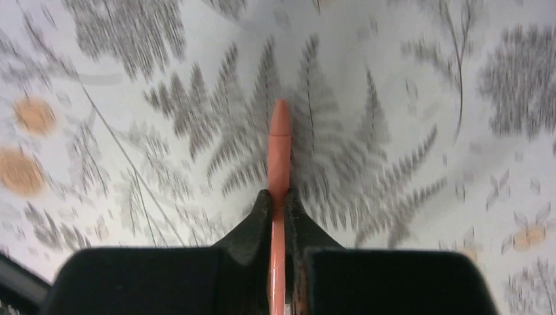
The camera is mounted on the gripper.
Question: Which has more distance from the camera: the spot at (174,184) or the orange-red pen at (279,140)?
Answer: The spot at (174,184).

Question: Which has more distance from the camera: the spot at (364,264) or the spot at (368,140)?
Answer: The spot at (368,140).

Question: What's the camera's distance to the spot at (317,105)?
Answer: 13.7 cm.

